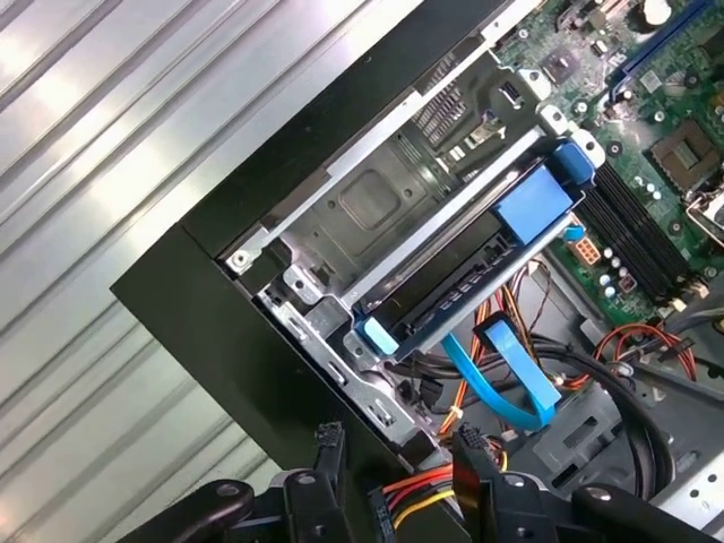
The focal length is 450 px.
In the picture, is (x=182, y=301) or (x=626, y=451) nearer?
(x=182, y=301)

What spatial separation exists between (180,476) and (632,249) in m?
0.379

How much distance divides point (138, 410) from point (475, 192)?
0.295m

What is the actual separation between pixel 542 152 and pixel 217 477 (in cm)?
32.6

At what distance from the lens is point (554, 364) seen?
336mm

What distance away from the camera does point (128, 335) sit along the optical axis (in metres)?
0.330

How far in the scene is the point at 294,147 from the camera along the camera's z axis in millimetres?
158

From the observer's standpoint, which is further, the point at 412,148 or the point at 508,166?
the point at 412,148

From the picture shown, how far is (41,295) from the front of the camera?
324 millimetres

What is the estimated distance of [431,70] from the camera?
162 millimetres

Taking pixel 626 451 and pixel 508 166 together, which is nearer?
pixel 508 166

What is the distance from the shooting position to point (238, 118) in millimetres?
323

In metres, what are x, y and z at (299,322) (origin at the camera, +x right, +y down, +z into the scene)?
(-0.024, 0.017, 0.169)

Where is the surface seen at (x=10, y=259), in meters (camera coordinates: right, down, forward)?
(-0.255, -0.013, 0.321)

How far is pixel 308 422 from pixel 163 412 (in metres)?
0.218

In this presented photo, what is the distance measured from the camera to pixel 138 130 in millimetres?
320

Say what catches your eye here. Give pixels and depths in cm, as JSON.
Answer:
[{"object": "disk", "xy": [457, 296], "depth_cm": 19.0}]

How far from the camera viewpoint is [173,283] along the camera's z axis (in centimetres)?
16.1
